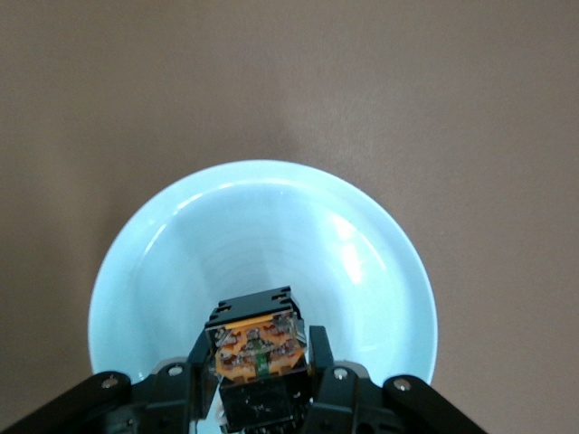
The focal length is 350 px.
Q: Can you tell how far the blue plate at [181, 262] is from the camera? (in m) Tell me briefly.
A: Looks like 0.196 metres.
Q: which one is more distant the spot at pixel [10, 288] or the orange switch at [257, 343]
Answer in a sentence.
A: I think the spot at pixel [10, 288].
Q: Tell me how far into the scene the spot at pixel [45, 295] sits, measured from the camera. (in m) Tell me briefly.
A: Roughly 0.206 metres from the viewpoint.
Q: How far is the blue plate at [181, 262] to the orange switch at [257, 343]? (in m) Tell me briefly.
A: Around 0.088 metres.
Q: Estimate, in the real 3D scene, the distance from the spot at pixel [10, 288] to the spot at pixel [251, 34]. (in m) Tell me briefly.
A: approx 0.206 metres
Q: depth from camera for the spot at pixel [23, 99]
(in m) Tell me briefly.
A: 0.203 metres, roughly.
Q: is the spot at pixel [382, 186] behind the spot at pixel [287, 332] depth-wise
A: yes
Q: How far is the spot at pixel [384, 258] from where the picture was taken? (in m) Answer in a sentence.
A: It's about 0.191 metres away.
